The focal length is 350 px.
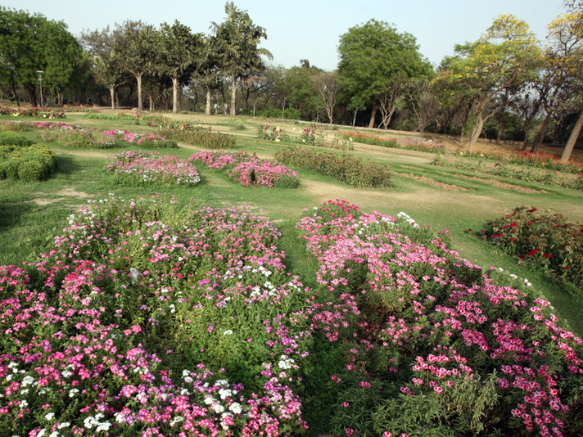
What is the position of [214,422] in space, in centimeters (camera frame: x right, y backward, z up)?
(-53, -238, -139)

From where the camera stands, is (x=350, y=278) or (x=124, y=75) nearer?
(x=350, y=278)

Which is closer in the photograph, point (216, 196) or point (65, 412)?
point (65, 412)

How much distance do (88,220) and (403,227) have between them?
17.3 ft

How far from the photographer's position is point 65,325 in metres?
3.15

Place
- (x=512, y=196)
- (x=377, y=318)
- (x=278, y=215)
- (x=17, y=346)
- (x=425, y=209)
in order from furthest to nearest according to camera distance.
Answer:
(x=512, y=196), (x=425, y=209), (x=278, y=215), (x=377, y=318), (x=17, y=346)

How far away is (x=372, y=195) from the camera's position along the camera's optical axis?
34.3 ft

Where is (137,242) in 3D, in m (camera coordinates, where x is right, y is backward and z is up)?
(-2.11, -4.72, -0.33)

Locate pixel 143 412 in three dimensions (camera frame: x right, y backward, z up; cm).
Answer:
(-98, -229, -128)

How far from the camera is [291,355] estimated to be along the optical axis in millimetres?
3321

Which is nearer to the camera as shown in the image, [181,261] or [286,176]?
[181,261]

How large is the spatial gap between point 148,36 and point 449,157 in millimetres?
33857

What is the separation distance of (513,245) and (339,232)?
11.7 feet

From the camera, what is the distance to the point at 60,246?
4.66 meters

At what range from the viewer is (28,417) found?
2373 mm

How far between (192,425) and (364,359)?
1848mm

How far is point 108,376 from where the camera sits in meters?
2.78

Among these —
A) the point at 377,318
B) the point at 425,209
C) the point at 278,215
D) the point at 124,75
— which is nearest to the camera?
the point at 377,318

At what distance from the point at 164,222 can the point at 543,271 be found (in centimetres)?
653

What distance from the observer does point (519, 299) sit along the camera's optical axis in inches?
170

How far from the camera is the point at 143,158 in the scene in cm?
1042

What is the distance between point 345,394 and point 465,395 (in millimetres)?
904

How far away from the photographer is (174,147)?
14575 mm
